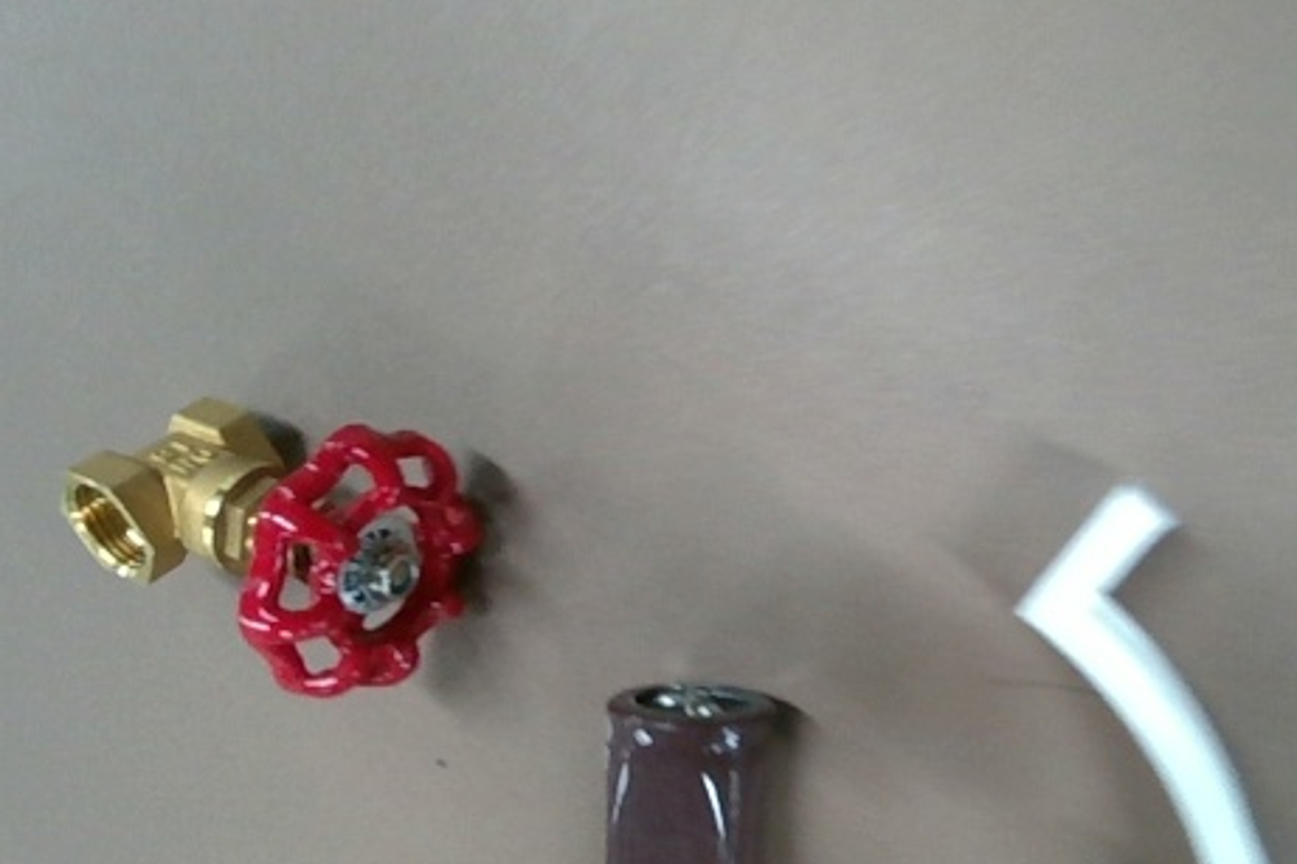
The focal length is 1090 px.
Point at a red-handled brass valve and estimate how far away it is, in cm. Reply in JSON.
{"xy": [344, 547], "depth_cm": 18.3}
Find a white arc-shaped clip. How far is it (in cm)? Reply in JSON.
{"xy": [1070, 606], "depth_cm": 17.1}
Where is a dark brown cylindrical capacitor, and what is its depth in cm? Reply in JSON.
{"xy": [690, 744], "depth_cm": 18.8}
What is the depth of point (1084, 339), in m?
0.186
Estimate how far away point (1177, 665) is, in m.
0.185
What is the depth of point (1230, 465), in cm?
18.0
